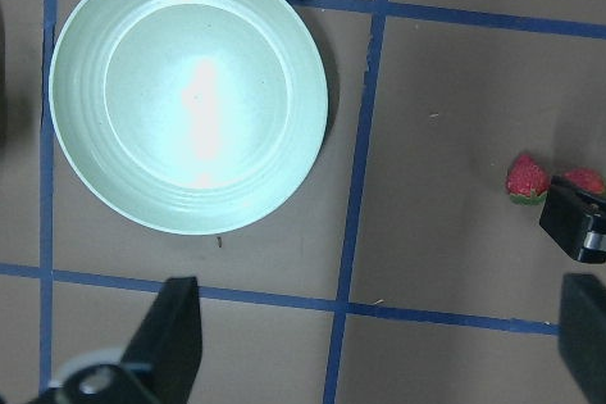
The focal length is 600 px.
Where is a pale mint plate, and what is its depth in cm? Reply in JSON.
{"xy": [190, 92], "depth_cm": 44.1}
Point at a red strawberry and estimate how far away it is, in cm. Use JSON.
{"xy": [528, 182], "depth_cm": 43.3}
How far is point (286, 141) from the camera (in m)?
0.44
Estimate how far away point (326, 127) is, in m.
0.45
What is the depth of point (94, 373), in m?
0.10
